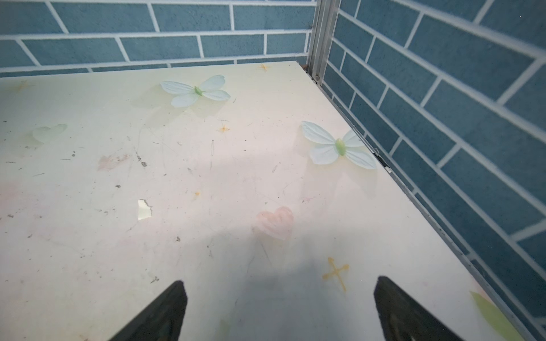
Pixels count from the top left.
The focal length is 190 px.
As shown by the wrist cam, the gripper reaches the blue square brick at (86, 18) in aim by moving up.
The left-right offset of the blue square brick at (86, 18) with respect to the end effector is 28.9 centimetres to the left.
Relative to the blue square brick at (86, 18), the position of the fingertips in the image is lower.
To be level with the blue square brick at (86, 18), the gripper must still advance 29.6 centimetres.
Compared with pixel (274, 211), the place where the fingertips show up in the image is lower.
